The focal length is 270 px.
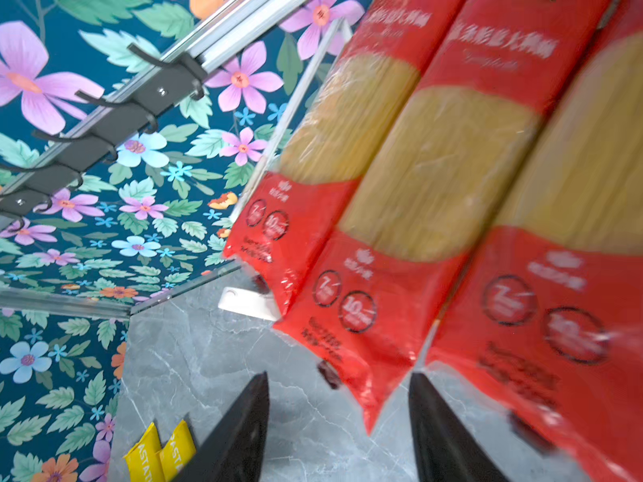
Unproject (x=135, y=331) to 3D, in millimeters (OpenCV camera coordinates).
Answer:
(-541, 248, 828)

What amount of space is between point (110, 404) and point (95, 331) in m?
0.199

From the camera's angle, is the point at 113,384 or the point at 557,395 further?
the point at 113,384

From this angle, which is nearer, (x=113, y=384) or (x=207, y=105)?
(x=207, y=105)

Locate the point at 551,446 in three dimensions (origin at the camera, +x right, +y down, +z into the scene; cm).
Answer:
(8.9, 7.5, 10.2)

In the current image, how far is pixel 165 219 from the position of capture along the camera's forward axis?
566mm

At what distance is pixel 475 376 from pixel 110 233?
674mm

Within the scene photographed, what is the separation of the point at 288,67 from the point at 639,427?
39.9 centimetres

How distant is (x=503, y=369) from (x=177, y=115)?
434 mm

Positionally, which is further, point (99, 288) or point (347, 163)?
point (99, 288)

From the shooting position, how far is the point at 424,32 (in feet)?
0.611

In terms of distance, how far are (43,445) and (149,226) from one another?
579mm

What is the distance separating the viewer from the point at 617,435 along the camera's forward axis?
8.9 centimetres

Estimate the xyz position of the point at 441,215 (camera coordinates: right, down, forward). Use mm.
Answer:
(68, -14, 148)

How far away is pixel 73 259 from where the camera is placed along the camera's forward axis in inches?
24.76

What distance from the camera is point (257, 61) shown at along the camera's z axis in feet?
1.079

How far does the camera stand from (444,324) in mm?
134

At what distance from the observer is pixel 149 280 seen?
77.5 centimetres

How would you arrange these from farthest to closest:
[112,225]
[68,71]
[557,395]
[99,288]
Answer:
[99,288] → [112,225] → [68,71] → [557,395]

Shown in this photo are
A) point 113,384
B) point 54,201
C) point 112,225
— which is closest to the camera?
point 54,201

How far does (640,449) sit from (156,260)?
792 mm

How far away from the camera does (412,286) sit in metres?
0.145

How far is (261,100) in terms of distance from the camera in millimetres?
374
